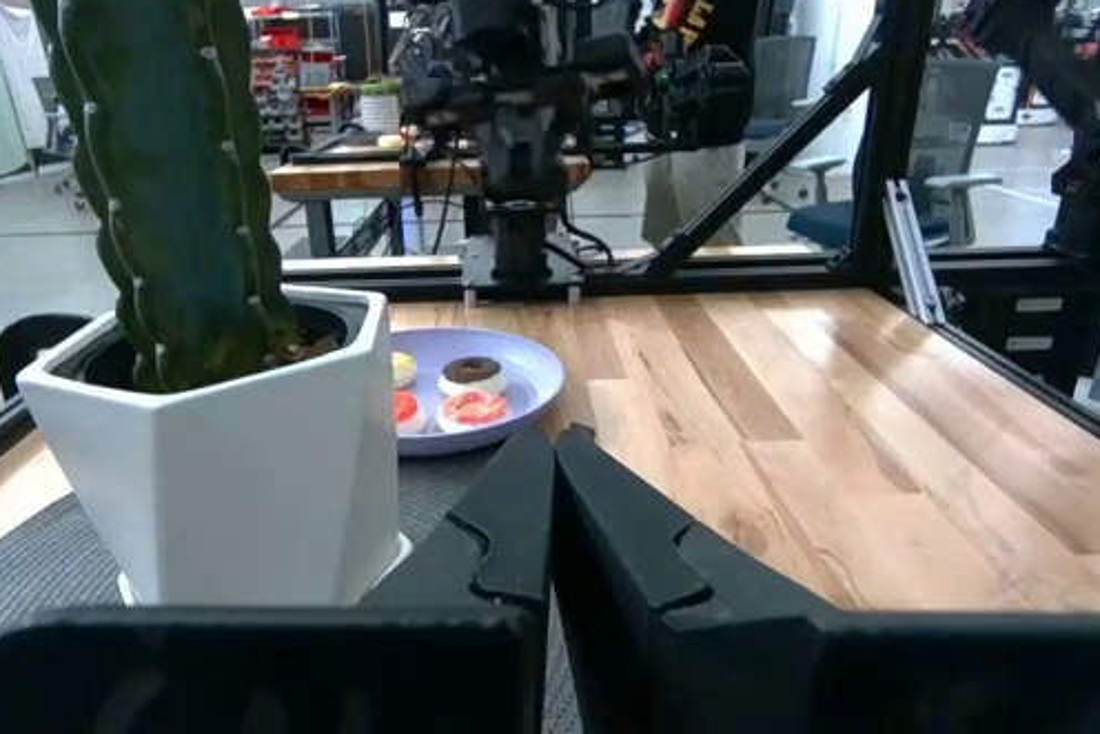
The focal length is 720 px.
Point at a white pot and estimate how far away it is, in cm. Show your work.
Pixel: (233, 475)
Edge pixels: (58, 461), (393, 441)
Span in pixels = √((393 - 58)² + (461 - 441)²) = 336 px
Real span ≈ 12.5 cm
Distance = focal length · real span / span in pixels = 720 · 12.5 / 336 = 26.8 cm
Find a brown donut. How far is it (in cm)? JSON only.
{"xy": [471, 369], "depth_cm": 54.6}
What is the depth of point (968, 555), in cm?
34.8
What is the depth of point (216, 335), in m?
0.273
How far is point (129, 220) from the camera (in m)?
0.248
